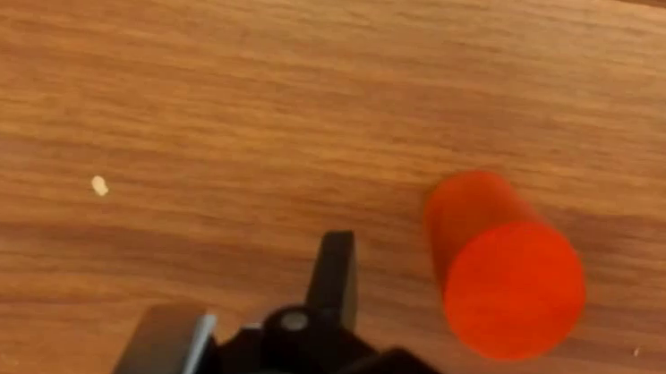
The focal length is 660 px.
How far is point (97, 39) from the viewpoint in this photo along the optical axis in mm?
187

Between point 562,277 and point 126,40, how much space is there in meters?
0.130

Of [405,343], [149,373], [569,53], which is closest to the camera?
[149,373]

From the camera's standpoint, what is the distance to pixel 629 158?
177mm

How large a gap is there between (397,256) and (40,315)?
0.341 feet

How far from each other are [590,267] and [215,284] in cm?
10.9

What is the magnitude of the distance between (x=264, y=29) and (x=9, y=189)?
3.32 inches

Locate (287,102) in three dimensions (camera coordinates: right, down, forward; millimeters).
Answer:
(-12, -23, 185)

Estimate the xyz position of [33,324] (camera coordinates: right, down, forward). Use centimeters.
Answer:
(-8.5, 4.0, 20.4)

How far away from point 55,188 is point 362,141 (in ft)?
0.283

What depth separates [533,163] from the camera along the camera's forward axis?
18.1 centimetres

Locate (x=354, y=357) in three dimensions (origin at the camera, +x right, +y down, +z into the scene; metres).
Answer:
(0.003, 0.026, 0.100)

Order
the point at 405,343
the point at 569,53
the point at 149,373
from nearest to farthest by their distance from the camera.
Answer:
1. the point at 149,373
2. the point at 569,53
3. the point at 405,343

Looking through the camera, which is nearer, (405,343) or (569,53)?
(569,53)

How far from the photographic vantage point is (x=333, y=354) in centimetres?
10.4

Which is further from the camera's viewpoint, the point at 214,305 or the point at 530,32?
the point at 214,305

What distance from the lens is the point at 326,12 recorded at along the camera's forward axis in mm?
179

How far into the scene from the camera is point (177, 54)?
0.608 ft

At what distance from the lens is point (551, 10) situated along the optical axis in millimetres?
173

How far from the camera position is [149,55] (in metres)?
0.186

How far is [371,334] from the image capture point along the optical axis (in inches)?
7.67

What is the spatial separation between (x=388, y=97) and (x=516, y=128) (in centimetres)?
3.7

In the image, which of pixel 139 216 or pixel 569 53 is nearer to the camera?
pixel 569 53
